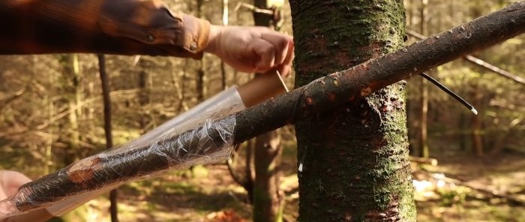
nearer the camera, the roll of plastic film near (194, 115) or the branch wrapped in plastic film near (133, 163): The branch wrapped in plastic film.
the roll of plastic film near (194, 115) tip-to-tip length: 36.8 cm.
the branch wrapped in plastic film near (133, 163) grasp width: 3.8 cm.
